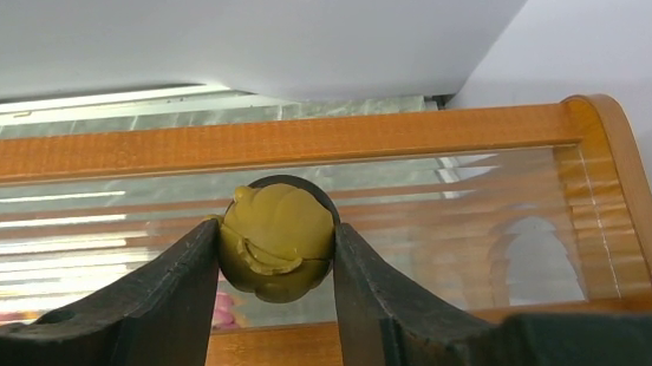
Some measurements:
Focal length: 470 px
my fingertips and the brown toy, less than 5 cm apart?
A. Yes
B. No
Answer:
A.
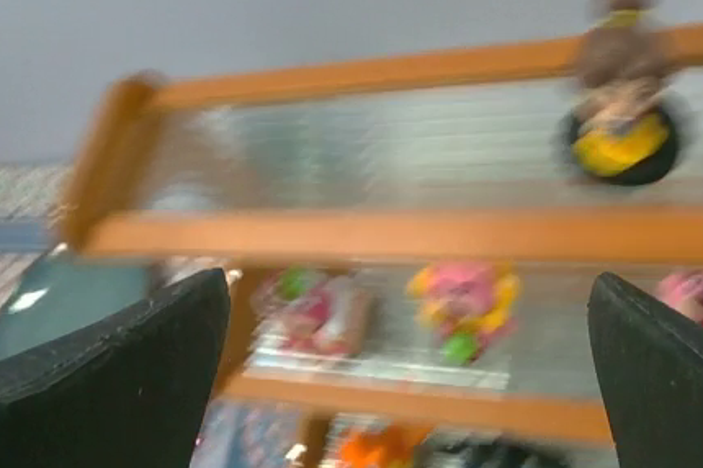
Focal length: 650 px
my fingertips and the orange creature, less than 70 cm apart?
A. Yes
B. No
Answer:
A.
